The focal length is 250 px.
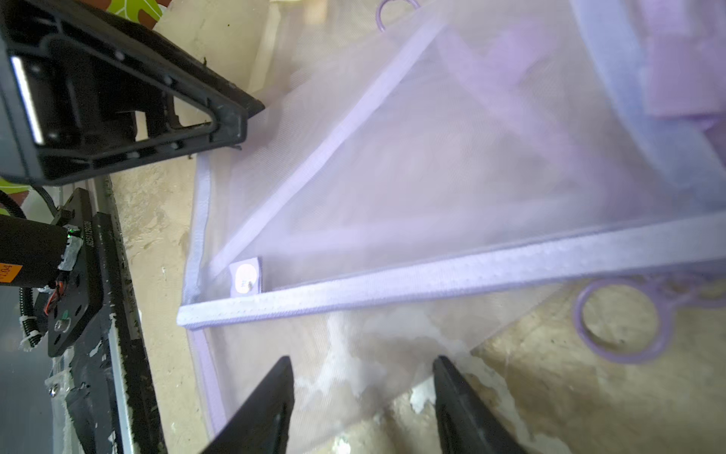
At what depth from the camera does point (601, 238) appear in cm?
7.7

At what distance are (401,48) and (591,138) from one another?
0.10 metres

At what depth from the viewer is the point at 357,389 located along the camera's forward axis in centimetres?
11.5

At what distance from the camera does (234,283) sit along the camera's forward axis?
15.5cm

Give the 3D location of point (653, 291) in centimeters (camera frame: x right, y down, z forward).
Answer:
(9.3, 1.9, 8.1)

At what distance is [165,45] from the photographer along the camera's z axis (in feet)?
0.47

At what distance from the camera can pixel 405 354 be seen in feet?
0.36

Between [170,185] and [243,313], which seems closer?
[243,313]

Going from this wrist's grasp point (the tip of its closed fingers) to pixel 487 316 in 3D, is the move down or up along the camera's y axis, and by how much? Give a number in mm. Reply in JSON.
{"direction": "up", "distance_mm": 18}

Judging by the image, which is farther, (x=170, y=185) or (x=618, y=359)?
(x=170, y=185)

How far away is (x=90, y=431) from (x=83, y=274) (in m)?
0.14

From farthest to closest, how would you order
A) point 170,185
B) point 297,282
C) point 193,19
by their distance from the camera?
point 193,19, point 170,185, point 297,282

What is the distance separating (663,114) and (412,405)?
128mm

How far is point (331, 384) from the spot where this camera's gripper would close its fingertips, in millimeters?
36

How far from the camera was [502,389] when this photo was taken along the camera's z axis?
92 millimetres

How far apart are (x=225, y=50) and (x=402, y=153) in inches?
10.01

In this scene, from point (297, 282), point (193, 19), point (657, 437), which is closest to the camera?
point (657, 437)

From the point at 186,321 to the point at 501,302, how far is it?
181 millimetres

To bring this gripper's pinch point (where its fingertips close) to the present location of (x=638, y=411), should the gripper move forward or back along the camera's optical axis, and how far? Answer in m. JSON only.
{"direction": "back", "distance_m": 0.019}

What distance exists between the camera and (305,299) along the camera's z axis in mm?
124

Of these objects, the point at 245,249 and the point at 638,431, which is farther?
the point at 245,249

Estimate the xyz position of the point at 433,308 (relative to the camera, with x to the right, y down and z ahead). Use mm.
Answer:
(31, 33, 109)

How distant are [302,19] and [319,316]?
0.667ft

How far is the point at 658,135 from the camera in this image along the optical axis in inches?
3.19

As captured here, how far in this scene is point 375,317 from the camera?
119 mm

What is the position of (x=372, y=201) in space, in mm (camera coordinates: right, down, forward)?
(5, -11, 124)

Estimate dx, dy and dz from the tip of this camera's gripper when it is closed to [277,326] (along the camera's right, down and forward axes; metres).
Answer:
(-0.048, 0.001, 0.047)
